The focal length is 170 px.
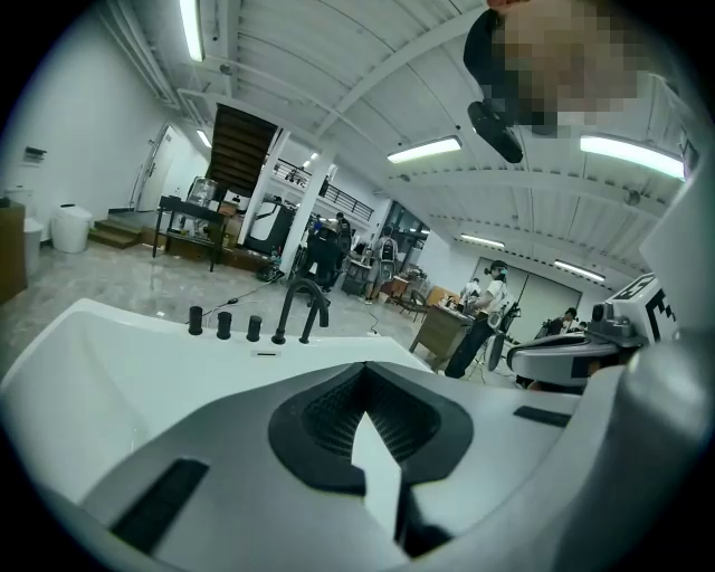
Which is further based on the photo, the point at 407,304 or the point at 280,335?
the point at 407,304

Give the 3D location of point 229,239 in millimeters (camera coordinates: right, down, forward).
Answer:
(-2191, -721, 2412)

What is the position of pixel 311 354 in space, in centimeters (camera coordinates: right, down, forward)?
(-19.9, 29.7, 65.1)

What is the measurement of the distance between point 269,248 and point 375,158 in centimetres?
270.9

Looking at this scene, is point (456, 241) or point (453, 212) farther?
point (456, 241)

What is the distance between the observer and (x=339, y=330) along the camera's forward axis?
208.7 centimetres

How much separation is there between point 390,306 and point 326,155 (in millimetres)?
3642

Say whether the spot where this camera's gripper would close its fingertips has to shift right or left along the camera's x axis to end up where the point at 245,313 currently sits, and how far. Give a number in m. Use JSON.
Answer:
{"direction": "left", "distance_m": 1.174}

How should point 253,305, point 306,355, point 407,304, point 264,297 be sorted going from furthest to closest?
point 407,304
point 264,297
point 253,305
point 306,355

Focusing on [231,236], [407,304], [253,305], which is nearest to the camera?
[253,305]

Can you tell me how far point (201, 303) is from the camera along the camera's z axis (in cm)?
130.7

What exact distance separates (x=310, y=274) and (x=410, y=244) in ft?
12.659

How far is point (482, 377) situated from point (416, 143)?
368.6cm

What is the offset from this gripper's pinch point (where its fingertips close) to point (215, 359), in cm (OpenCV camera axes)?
(-48.2, 19.9, 32.0)

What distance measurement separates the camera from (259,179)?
2.554 m

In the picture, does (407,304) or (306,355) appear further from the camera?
(407,304)

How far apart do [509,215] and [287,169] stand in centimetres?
837.0

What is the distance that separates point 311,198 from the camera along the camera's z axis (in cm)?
282.6

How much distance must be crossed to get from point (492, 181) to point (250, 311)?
3502 mm

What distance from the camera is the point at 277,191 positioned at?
6793 mm

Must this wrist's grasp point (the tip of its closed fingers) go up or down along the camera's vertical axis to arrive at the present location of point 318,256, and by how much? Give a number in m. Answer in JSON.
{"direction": "up", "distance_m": 0.411}

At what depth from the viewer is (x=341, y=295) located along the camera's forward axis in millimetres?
3533

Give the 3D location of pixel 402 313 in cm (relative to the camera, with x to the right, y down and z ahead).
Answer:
(106.1, 76.7, 409.0)

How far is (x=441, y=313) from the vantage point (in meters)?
1.971

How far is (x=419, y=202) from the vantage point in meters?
3.990

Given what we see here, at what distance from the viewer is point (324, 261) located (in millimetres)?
2308

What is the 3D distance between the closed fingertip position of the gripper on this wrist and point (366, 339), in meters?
0.837
